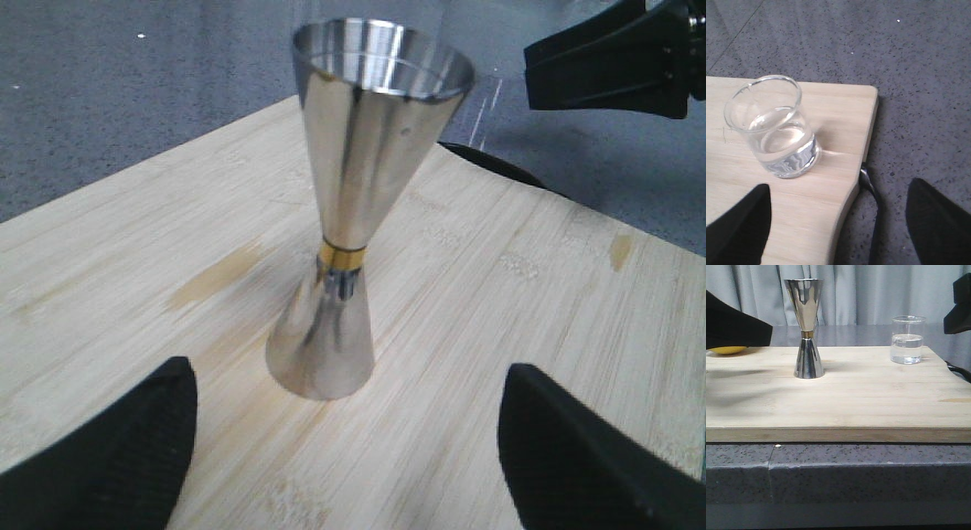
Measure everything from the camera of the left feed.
Prompt: The gripper needs to line up with the jigger at pixel x=353, y=211; what side-to-side move does that take?
Response: right by 0.1 cm

Prompt: How far must I push the gripper forward so the fingertips line up with the jigger at pixel x=353, y=211?
Options: 4.5 cm | 7.3 cm
Response: 4.5 cm

